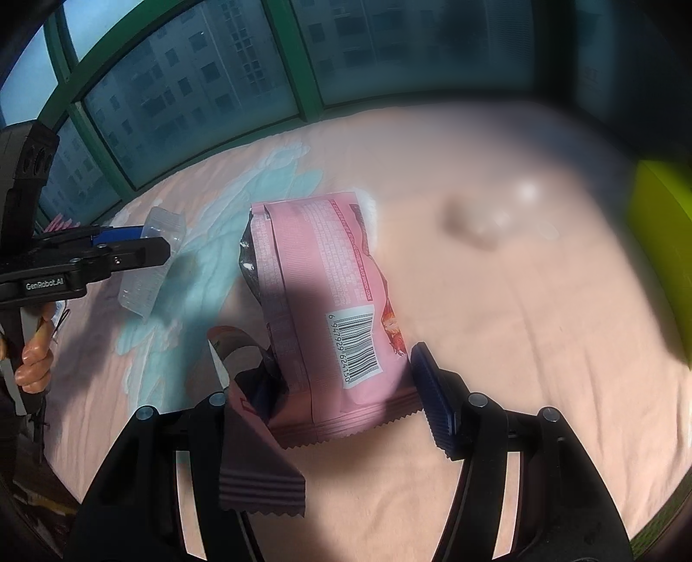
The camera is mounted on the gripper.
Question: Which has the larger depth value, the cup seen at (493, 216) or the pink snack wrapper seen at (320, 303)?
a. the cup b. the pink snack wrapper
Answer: a

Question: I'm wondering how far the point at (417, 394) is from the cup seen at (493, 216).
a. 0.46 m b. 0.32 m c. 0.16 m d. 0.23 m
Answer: c

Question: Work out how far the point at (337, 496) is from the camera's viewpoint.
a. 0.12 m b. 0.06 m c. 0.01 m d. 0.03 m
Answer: a

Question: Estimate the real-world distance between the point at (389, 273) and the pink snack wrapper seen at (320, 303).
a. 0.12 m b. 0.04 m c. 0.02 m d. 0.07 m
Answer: a

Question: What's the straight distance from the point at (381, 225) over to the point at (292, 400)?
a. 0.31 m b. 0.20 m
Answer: b

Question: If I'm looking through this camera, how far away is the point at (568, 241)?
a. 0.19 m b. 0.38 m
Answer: a

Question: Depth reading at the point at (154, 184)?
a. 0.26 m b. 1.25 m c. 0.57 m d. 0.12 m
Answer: c

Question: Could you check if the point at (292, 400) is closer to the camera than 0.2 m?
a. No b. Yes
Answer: b

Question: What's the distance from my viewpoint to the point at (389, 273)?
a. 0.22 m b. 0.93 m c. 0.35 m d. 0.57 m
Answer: a

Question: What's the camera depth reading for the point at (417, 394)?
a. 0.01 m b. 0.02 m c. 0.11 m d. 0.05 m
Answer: c

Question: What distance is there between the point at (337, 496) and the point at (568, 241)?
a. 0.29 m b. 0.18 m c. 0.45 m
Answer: a

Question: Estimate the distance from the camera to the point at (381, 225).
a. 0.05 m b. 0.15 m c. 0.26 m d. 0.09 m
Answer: c

